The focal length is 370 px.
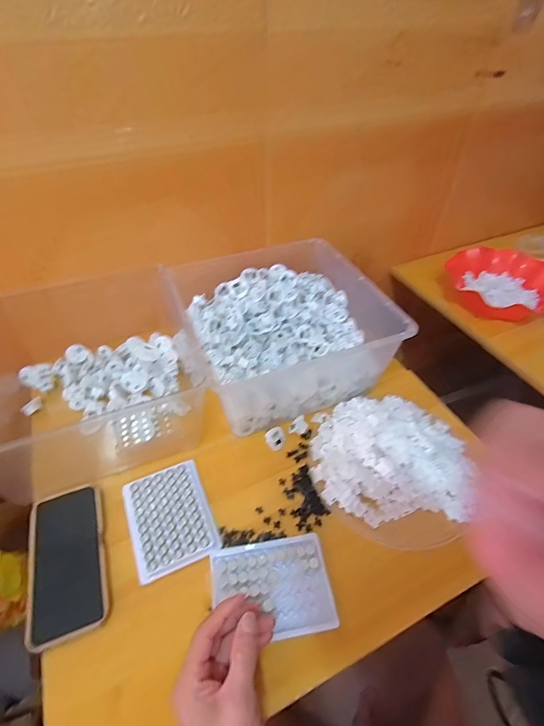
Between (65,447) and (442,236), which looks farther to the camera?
(442,236)

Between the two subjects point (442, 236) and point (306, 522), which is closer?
point (306, 522)

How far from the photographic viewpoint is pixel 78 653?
374 millimetres

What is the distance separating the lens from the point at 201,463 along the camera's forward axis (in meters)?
0.520

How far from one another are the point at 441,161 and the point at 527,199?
2.568 feet

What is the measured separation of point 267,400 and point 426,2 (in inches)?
22.79

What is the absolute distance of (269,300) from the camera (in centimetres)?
63.4

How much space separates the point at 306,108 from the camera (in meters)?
0.583

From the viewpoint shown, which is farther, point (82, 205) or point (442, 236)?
point (442, 236)

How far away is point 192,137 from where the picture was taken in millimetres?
539

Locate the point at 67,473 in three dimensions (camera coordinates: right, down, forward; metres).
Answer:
(-0.284, 0.153, 0.521)

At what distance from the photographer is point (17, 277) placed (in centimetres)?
54.2

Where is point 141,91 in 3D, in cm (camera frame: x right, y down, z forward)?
(-16.6, -34.5, 47.7)

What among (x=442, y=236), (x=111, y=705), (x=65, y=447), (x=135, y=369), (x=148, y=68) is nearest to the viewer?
(x=111, y=705)

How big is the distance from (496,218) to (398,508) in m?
1.355

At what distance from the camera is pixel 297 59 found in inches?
20.25

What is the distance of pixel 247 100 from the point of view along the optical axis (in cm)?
52.5

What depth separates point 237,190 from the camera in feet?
1.990

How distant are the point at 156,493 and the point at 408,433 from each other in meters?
0.346

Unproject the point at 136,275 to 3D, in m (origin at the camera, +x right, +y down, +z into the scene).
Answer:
(-0.232, -0.150, 0.642)

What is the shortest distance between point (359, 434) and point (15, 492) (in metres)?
0.441

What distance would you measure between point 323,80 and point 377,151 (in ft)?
0.637

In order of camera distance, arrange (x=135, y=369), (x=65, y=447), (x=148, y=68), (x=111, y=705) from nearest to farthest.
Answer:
(x=111, y=705), (x=148, y=68), (x=65, y=447), (x=135, y=369)
